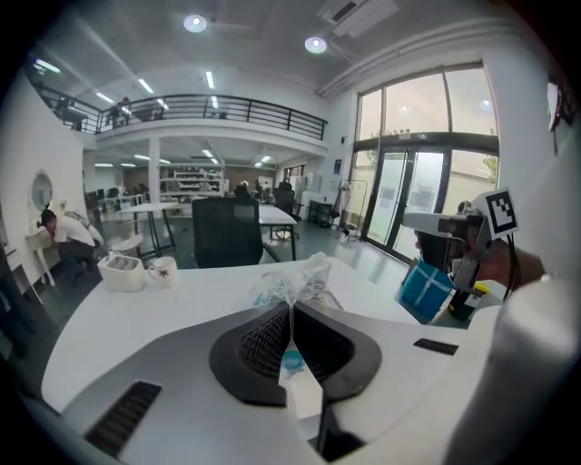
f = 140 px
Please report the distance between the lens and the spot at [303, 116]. Estimated at 3.64 meters.
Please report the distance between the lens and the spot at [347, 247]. Estimated at 2.88 meters.
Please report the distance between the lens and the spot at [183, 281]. Estimated at 0.43 meters.
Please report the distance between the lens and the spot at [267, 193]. Estimated at 5.15 meters.
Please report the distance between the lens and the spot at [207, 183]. Estimated at 4.04 meters.
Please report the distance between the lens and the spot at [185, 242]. Estimated at 2.23 meters.
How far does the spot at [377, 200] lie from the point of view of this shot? Around 2.98 meters.
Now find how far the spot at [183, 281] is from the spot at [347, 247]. Looks like 2.97 meters.
